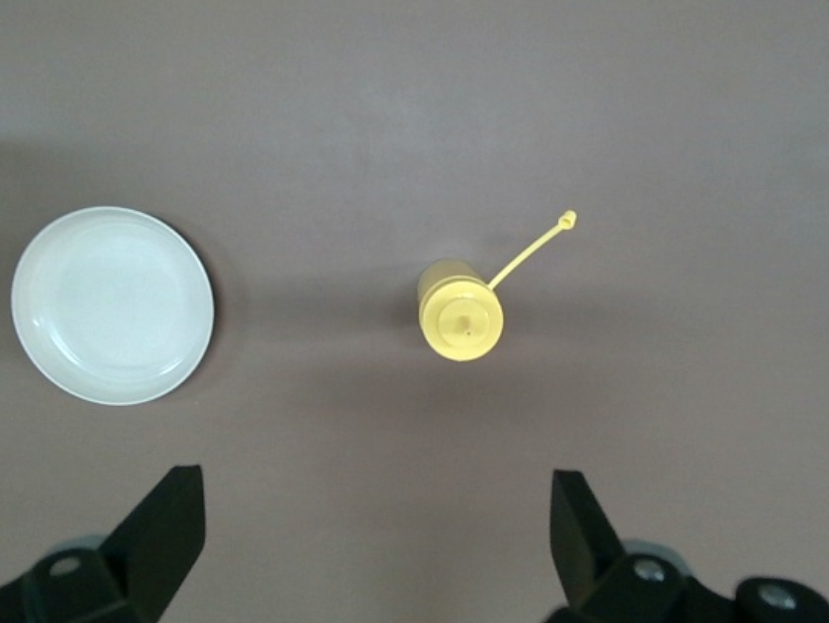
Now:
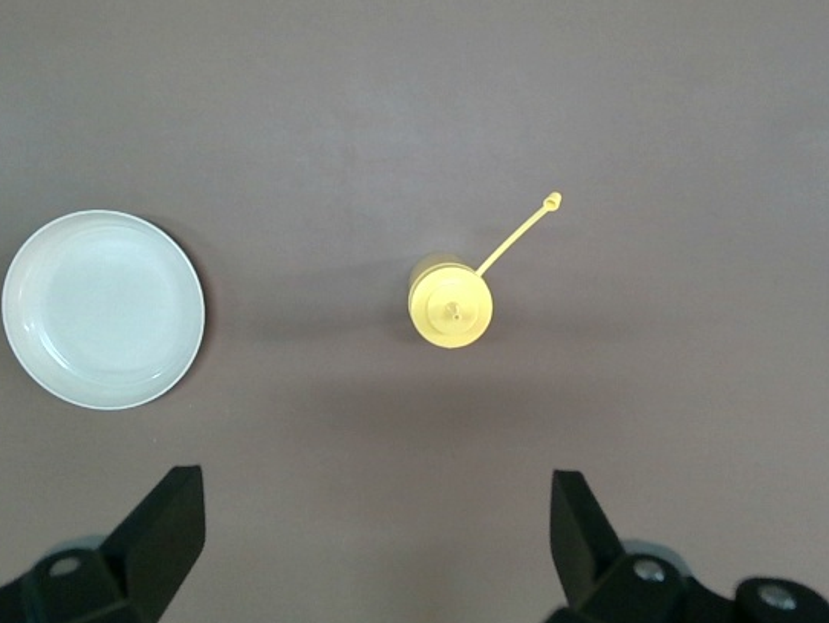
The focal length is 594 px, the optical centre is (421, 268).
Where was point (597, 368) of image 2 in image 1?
[601, 377]
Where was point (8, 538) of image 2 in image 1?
[13, 527]
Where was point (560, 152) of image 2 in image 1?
[573, 162]
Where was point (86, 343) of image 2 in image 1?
[94, 338]
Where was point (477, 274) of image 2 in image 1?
[489, 288]
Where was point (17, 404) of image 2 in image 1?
[24, 396]
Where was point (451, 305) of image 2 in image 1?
[463, 320]
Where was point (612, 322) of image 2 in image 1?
[618, 333]
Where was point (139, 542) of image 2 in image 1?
on the gripper
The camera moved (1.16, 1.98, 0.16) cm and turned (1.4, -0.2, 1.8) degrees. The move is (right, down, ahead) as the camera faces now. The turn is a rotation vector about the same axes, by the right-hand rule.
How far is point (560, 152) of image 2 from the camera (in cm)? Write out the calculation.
In image 1: (573, 162)
Lens distortion: small
Without the rotation = (573, 162) rotated by (-1.4, 0.2, -1.8) degrees = (571, 172)
Disparity in y = 172 − 152 = 20 px
Pixels from centre = 172 − 268 = -96 px
Depth = (focal length × move down − pixels from centre × move ahead) ÷ disparity = (594 × 1.98 − (-96) × 0.16) ÷ 20 = (1176.12 − (-15.36)) ÷ 20 = 1191.48 ÷ 20 = 59.6 cm
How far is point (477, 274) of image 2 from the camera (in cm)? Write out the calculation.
In image 1: (489, 288)
Lens distortion: small
Without the rotation = (489, 288) rotated by (-1.4, 0.2, -1.8) degrees = (492, 300)
Disparity in y = 300 − 274 = 26 px
Pixels from centre = 300 − 268 = 32 px
Depth = (focal length × move down − pixels from centre × move ahead) ÷ disparity = (594 × 1.98 − 32 × 0.16) ÷ 26 = (1176.12 − 5.12) ÷ 26 = 1171 ÷ 26 = 45.0 cm
